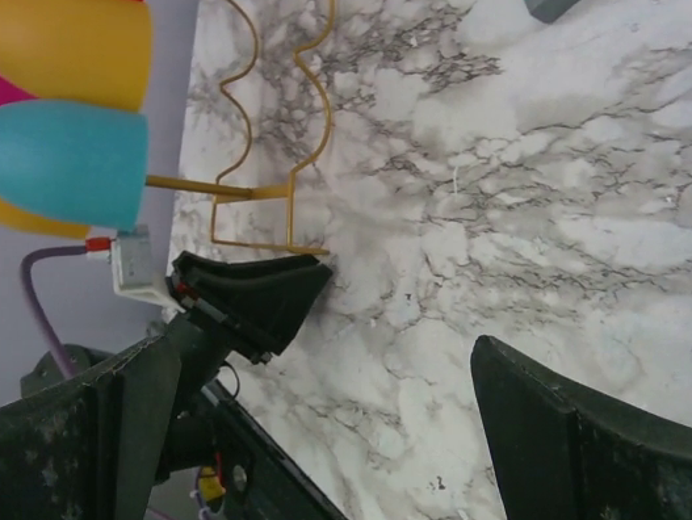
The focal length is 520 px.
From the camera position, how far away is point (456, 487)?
0.35 metres

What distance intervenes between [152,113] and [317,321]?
0.48 meters

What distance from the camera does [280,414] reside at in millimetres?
535

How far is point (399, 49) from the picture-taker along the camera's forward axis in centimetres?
41.2

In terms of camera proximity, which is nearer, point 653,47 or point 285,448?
point 653,47

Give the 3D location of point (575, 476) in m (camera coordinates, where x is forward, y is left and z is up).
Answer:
(0.081, -0.037, -0.035)

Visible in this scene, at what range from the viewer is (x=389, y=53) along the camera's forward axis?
42.2 centimetres

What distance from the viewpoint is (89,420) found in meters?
0.10

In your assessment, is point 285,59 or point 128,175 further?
point 285,59

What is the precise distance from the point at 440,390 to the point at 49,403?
0.31 meters

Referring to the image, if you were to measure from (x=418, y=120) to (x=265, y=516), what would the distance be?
1.446 feet

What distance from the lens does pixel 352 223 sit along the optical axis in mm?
451

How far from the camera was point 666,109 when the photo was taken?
0.26 meters

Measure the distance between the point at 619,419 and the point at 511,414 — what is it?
3.2cm

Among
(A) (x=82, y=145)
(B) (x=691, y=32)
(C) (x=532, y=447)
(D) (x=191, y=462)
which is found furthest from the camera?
(D) (x=191, y=462)

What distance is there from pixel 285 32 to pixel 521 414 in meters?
0.53

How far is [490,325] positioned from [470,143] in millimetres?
124

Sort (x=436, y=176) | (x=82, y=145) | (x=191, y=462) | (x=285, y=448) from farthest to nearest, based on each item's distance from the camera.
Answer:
1. (x=191, y=462)
2. (x=285, y=448)
3. (x=436, y=176)
4. (x=82, y=145)

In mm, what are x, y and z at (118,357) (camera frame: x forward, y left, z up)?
(121, 54, -23)

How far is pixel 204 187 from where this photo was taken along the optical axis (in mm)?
460

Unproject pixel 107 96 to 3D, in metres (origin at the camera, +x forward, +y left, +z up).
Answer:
(0.338, 0.157, 0.107)

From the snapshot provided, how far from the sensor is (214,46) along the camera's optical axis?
69.1cm

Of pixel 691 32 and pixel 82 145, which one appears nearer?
pixel 691 32
